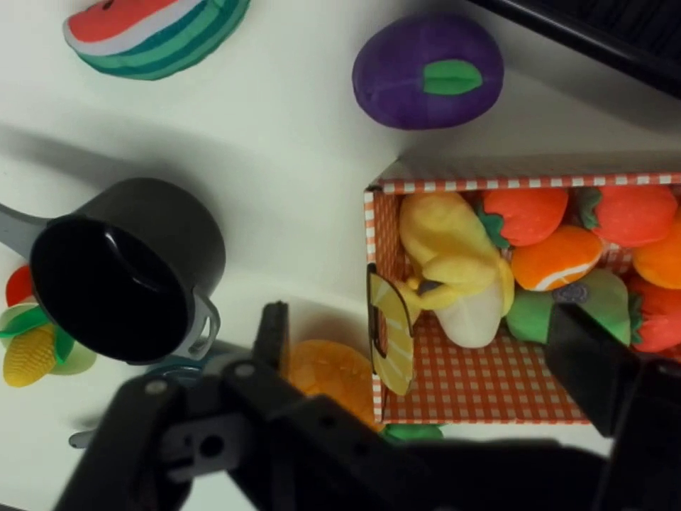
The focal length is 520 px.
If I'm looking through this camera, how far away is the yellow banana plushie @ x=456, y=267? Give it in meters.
0.327 m
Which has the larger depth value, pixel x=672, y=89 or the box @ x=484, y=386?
the box @ x=484, y=386
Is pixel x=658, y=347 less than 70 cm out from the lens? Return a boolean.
true
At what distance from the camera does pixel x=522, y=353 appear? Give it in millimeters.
401 mm
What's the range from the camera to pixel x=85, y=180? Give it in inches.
15.1 in
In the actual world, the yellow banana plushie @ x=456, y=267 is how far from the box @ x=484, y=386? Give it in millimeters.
108 mm
